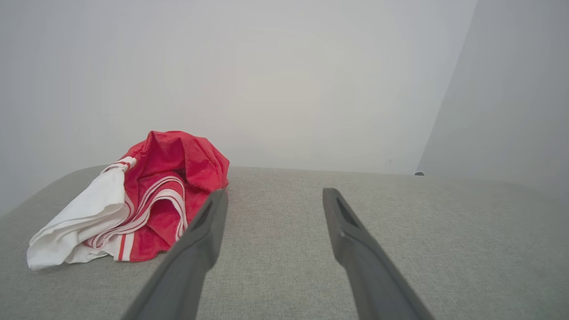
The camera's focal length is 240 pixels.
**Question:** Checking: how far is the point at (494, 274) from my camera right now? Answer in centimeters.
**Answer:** 27.9 cm

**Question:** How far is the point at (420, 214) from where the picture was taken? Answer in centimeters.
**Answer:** 36.4 cm

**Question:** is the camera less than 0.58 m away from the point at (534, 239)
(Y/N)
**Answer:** Y

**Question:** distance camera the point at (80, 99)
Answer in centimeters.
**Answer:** 57.7 cm

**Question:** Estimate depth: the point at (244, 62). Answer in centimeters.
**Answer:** 57.9 cm

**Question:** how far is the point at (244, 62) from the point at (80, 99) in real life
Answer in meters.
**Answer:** 0.428 m

